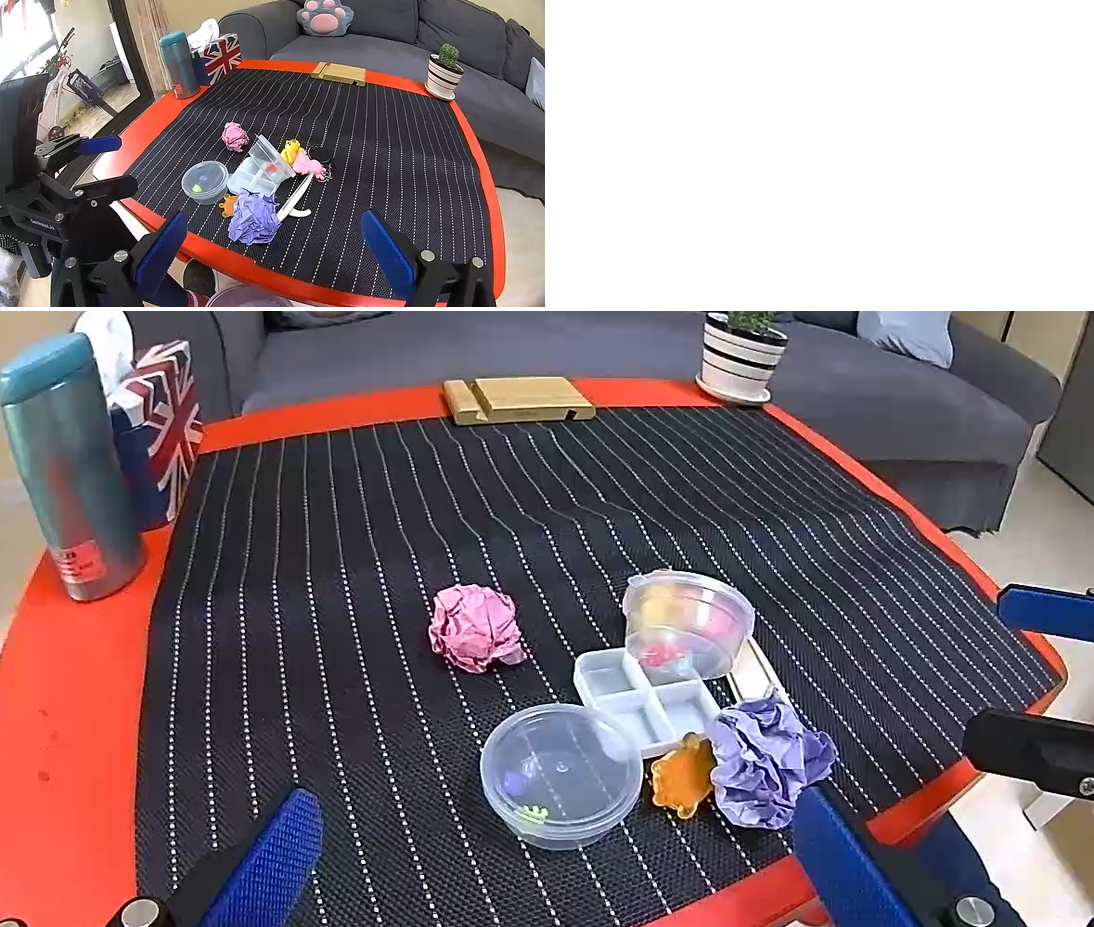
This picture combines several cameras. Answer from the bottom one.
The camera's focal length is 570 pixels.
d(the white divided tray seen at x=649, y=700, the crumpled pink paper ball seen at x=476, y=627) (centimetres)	8
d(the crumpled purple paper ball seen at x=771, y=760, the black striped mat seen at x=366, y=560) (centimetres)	23
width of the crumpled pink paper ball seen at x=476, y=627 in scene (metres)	0.04
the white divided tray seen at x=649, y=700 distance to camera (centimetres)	25
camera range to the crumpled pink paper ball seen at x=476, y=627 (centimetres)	25
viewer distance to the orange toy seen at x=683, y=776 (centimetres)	22
